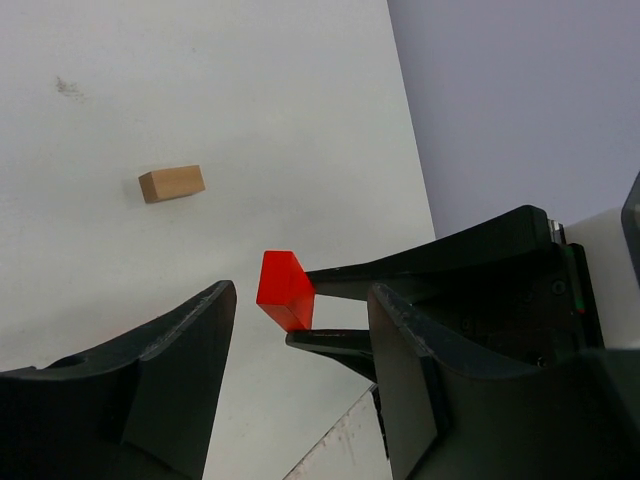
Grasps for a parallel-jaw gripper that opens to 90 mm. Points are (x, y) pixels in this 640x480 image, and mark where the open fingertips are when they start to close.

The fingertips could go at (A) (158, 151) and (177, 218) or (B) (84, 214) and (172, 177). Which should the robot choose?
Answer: A

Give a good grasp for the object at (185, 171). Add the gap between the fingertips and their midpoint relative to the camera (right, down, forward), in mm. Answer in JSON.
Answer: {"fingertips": [[160, 159], [176, 209]], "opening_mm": 47, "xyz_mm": [-136, -56, 360]}

